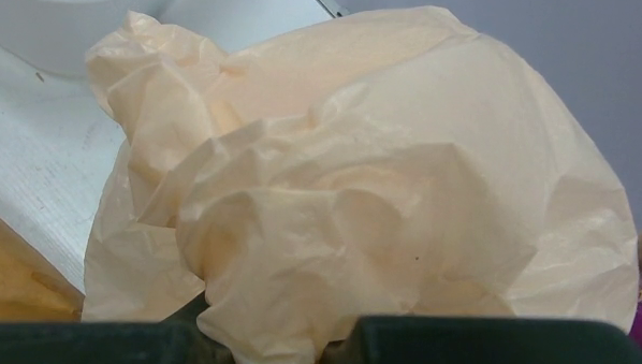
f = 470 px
Which object lies further away from the lens, the spot at pixel (33, 69) or the spot at pixel (307, 168)? Return JSON. -> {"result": "spot at pixel (33, 69)"}
Can you tell how far the translucent peach plastic bag at (354, 177) is from the camera? Use m. No need to be exact. Return JSON. -> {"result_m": 0.07}
Where along the depth axis is the spot at pixel (23, 107), counting from the camera? Use m. No need to be exact. Return JSON. -> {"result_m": 0.43}
Tell me how far into the scene the spot at pixel (448, 171) sits, measured from the camera. Use m. No need to be exact. Return JSON. -> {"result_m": 0.08}
please estimate depth for the spot at pixel (285, 345)
Use m. No need to be exact. Return JSON. -> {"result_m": 0.07}
I need the actual distance from the spot at pixel (33, 69) to the spot at pixel (448, 171), not the on-screen one. Use m. No need to be exact. Return JSON. -> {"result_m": 0.50}
How far away from the viewer does the spot at pixel (339, 73) sit? Use m. No need to be exact. Return JSON. -> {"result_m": 0.09}
Give me the range from the camera to the spot at pixel (526, 77). Use m. No need to be exact. Return JSON. -> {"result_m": 0.10}
